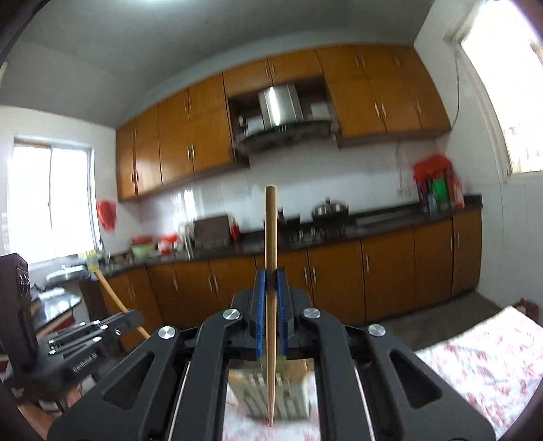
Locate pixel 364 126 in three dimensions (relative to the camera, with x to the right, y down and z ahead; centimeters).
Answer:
(71.8, -72.8, 138.8)

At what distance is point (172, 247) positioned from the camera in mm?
2101

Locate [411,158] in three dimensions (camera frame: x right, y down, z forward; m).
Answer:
(1.349, -0.591, 1.627)

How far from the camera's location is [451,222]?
43.42 inches

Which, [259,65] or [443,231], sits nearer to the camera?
[443,231]

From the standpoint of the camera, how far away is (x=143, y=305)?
1544mm

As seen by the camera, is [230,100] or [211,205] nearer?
[230,100]

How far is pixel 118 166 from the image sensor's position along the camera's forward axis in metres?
1.94

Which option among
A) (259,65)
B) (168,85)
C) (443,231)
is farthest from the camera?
(168,85)

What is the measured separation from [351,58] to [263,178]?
4.736ft

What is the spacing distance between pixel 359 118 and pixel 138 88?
7.435 feet

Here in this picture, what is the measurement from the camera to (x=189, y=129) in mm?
1699

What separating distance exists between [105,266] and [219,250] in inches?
49.27

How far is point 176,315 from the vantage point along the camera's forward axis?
166.5 cm

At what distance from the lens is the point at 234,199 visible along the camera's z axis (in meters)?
2.04

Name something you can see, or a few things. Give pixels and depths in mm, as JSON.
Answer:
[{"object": "holder", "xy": [281, 397], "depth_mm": 244}]

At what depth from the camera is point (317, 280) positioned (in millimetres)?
1360

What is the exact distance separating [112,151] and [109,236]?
1031 mm
